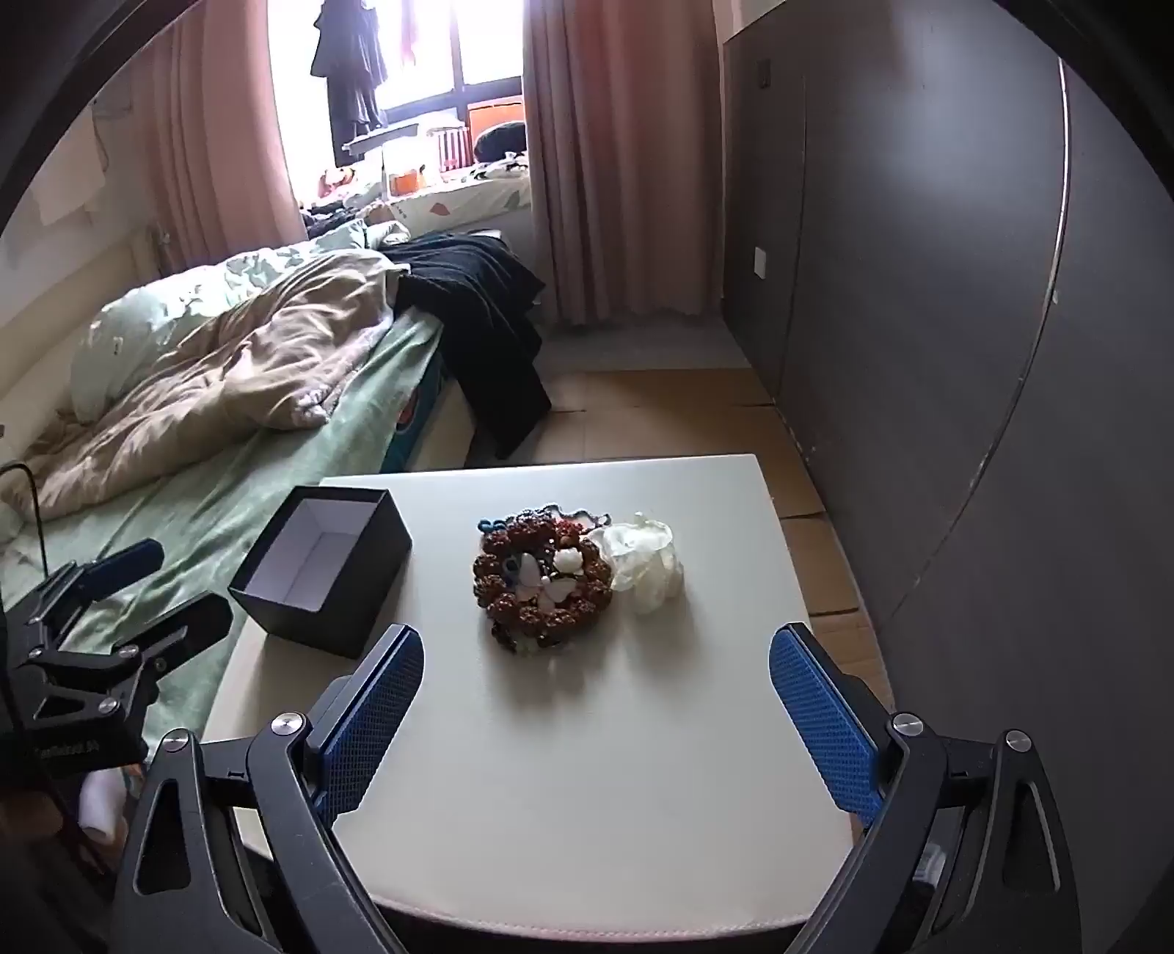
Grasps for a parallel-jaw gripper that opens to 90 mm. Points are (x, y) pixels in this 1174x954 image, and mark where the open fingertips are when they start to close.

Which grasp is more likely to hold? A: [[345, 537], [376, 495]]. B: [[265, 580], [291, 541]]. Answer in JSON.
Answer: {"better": "A", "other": "too_narrow"}

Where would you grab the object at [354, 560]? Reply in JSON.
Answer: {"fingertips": [[281, 651], [303, 601]]}

